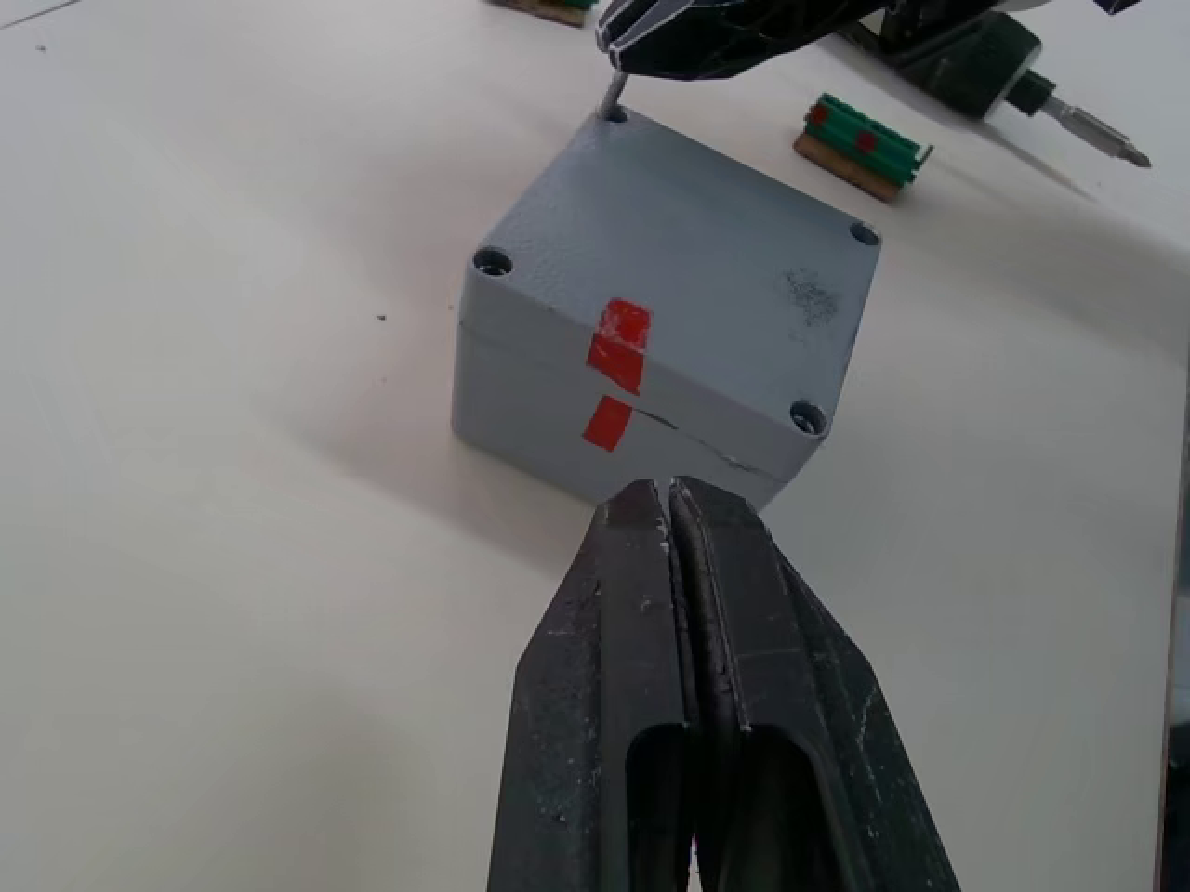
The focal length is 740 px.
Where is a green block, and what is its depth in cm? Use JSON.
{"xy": [858, 145], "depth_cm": 28.4}
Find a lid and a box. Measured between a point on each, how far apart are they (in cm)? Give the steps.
Lid: at (692, 242), depth ≈ 16.1 cm
Box: at (661, 316), depth ≈ 14.7 cm
Difference in the image plane ≈ 2.1 cm
Depth difference = 16.1 - 14.7 = 1.4 cm
Straight-line distance = sqrt(difference in the image plane^2 + depth difference^2) = sqrt(2.1^2 + 1.4^2) = 2.5 cm
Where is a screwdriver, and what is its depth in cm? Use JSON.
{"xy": [1001, 67], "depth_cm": 31.5}
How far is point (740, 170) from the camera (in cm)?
17.6
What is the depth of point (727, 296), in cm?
15.5
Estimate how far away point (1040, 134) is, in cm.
34.8
